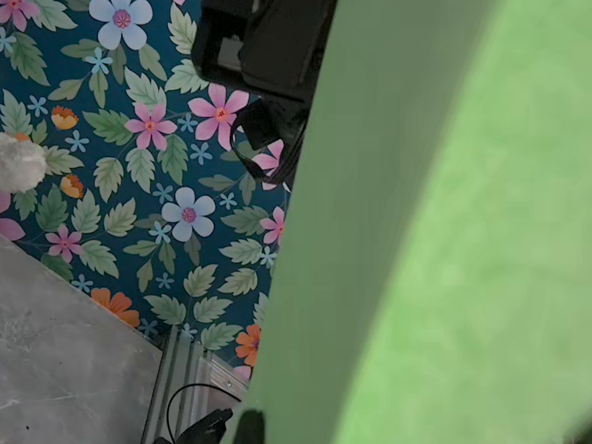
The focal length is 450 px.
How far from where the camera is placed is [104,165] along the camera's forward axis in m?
0.697

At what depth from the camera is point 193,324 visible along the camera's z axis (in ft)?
2.731

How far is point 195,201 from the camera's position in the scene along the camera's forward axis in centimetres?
73.6

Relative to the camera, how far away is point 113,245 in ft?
2.477

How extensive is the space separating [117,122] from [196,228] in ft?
0.672

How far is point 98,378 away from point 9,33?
0.474 metres

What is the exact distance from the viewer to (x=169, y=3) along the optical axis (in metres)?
0.604

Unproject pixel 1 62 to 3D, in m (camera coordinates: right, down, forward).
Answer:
(-0.434, -0.219, 0.619)

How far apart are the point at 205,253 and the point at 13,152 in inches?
12.87

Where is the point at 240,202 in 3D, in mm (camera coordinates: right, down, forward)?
(-95, -33, 743)

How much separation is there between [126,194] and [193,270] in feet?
0.556

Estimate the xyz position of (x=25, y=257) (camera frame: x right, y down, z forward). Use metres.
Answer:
(-0.406, 0.047, 0.659)

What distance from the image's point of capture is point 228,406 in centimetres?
79.1

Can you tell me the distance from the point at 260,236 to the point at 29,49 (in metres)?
0.442

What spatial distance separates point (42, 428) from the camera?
0.520 meters

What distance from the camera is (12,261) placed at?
2.085ft

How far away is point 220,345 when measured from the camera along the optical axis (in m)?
0.855

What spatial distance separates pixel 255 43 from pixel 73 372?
594 millimetres
